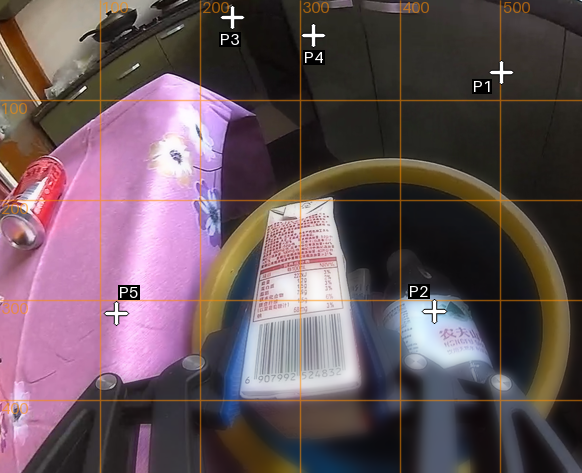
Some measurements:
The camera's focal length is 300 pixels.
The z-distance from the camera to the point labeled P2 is 6.8 inches.
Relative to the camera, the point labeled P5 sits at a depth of 5.7 inches.
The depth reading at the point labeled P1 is 10.7 inches.
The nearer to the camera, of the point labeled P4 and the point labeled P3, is the point labeled P4.
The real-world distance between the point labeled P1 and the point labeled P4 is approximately 22.5 inches.
